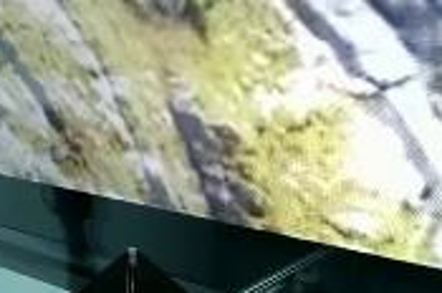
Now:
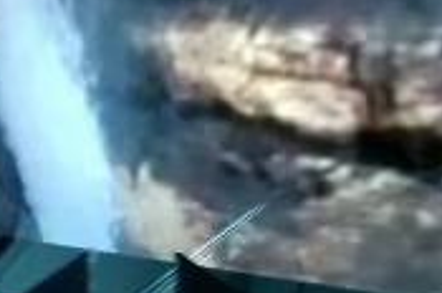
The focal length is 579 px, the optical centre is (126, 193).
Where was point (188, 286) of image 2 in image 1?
on the gripper
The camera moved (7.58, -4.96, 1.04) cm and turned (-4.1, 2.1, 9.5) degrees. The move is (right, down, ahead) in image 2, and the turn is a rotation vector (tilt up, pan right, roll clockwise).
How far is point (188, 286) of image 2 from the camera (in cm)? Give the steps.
In image 1: it moves with the camera, so can't triangulate
Depth: about 14.8 cm
